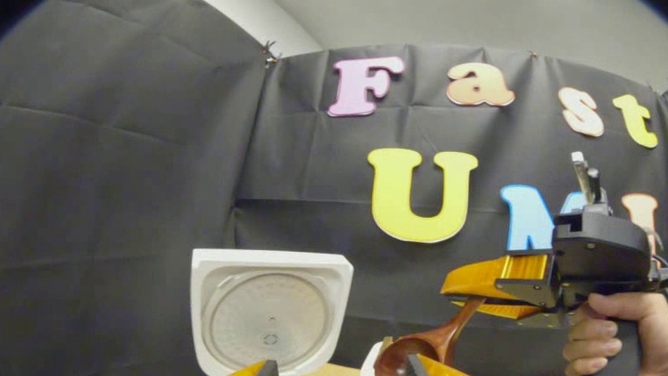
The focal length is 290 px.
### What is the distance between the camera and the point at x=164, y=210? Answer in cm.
about 79.5 centimeters

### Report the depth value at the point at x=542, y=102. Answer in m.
about 0.814 meters

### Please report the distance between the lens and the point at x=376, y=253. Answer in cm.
about 88.0 centimeters

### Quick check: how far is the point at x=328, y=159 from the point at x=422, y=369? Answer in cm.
about 96.5 centimeters

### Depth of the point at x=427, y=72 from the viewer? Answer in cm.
about 102.8 centimeters

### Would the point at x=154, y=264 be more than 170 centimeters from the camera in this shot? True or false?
false

